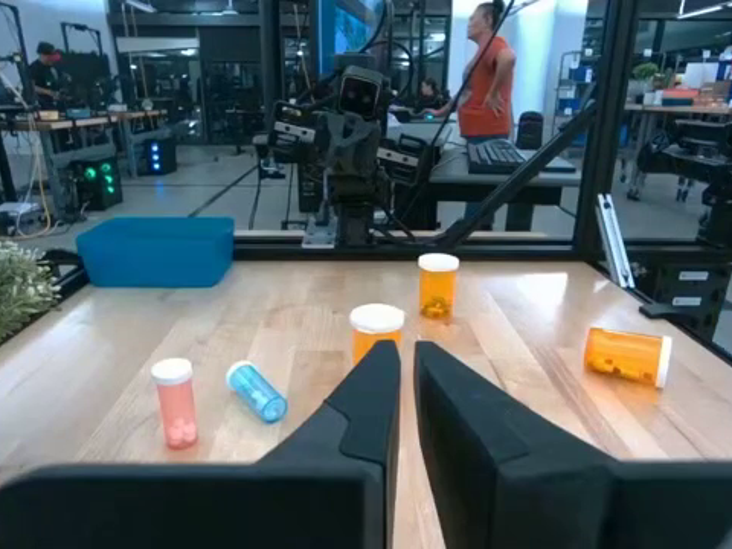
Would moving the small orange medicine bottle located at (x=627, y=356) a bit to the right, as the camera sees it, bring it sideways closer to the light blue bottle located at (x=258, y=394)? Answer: No
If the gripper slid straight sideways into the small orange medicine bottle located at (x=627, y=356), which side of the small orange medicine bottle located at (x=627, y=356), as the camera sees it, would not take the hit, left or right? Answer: Right
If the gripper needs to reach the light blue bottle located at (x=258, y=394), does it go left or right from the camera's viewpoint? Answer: Left
